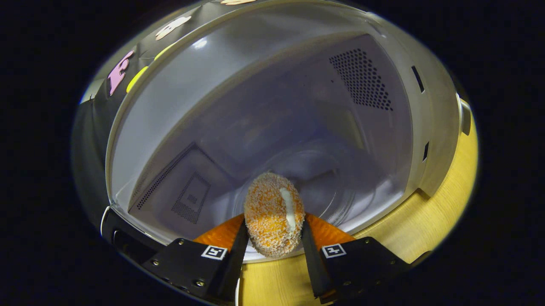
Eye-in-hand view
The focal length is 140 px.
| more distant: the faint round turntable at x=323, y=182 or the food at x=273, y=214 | the faint round turntable |
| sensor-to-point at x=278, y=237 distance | 99 millimeters |
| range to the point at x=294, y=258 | 142 millimeters |
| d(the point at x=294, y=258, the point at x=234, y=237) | 125 millimeters |
